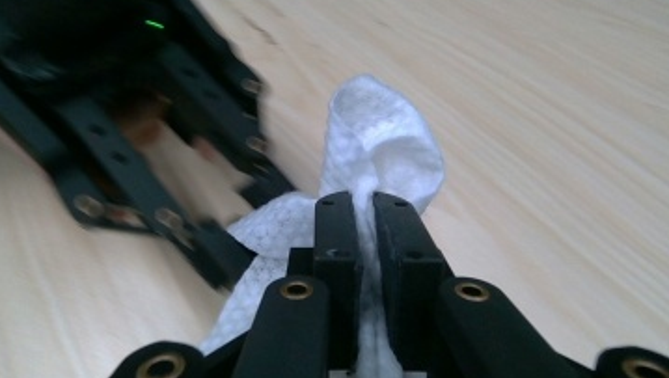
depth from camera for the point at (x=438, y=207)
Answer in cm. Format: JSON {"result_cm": 20.7}
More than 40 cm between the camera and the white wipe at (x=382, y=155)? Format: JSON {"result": false}
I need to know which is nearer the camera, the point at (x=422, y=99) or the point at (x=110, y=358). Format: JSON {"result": "point at (x=110, y=358)"}
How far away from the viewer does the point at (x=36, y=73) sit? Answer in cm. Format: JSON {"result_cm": 11.2}
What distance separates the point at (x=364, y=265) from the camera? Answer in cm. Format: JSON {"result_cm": 9.5}
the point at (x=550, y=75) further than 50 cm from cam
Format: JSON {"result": false}
